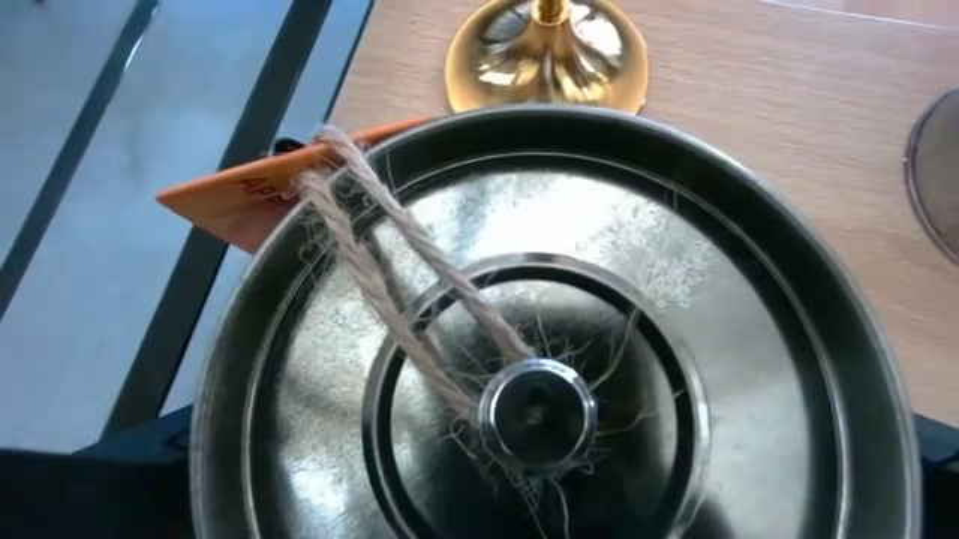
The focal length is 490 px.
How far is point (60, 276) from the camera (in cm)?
125.0
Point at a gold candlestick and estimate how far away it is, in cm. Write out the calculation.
Location: (555, 51)
Endpoints: (448, 56), (646, 56)
Span in the image = 646 - 448 = 198 px
Physical span: about 6.4 cm
Depth = focal length * physical span / span in the image = 490 * 6.4 / 198 = 15.8 cm
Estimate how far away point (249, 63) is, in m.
1.375
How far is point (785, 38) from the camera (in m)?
0.160
